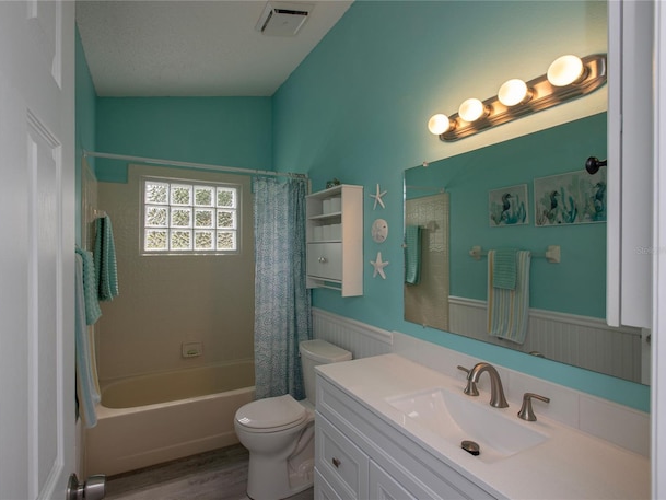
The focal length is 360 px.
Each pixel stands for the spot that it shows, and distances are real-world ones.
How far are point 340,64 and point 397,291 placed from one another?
1.57 meters

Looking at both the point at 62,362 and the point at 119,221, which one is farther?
the point at 119,221

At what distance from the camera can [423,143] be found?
69.0 inches

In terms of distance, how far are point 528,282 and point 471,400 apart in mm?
478

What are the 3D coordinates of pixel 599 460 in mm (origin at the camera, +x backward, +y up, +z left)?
(-985, -562, -714)

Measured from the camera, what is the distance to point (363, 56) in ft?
7.18

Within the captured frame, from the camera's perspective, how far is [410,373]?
1.63m

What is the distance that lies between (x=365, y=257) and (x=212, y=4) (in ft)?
5.39

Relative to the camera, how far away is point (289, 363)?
2.60 meters

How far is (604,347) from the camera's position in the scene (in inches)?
42.9

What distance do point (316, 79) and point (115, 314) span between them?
2494mm

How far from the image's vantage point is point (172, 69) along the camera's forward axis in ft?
8.73

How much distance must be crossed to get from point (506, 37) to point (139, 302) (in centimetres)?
313

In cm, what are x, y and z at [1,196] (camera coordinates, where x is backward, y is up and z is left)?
(-39, 6, 37)

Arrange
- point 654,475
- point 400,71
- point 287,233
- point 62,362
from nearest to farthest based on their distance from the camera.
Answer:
point 654,475 → point 62,362 → point 400,71 → point 287,233

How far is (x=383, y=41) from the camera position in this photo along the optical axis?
2017 millimetres

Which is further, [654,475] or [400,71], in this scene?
[400,71]

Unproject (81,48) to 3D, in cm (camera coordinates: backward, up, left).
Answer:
(-216, 121, 151)

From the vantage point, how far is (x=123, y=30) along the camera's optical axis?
209 cm

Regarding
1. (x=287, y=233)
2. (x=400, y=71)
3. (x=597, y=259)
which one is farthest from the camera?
(x=287, y=233)

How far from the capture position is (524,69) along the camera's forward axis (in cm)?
132

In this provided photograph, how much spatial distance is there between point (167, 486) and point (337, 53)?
2.95 metres
